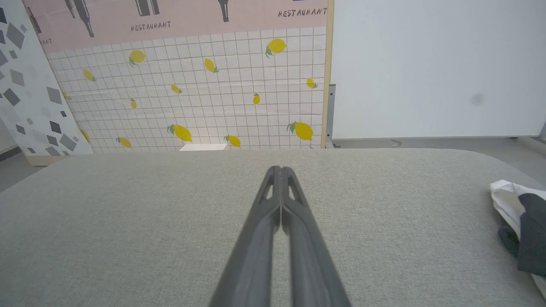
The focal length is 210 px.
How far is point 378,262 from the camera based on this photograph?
210 millimetres

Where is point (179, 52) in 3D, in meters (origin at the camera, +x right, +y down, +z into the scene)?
(-0.382, -0.417, 0.857)

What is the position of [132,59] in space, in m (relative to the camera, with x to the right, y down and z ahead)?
(-0.603, -0.406, 0.889)

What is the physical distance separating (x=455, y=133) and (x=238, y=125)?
3.612ft

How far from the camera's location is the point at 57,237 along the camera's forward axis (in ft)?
0.877

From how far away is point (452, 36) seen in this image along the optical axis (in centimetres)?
85.5

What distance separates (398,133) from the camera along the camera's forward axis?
1086 mm

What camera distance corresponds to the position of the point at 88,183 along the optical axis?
0.386 meters

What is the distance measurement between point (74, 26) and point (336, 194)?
1.236 metres

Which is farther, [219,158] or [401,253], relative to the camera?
[219,158]

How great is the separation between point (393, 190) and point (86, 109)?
53.84 inches

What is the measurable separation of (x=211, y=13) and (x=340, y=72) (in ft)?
1.967

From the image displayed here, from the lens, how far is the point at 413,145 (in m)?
1.125

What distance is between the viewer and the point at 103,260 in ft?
0.765

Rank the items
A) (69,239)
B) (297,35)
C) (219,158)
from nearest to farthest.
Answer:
(69,239) → (219,158) → (297,35)

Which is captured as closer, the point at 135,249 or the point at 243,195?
the point at 135,249

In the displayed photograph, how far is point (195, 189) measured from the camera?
33.9 centimetres

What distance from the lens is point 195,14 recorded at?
786 mm

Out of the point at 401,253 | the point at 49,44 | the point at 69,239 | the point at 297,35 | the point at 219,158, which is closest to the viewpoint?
the point at 401,253

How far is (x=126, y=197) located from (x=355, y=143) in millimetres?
1078

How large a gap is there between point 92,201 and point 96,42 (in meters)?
0.906

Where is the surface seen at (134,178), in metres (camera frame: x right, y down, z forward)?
(-0.258, 0.048, 0.389)

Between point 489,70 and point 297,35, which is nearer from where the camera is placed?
point 297,35
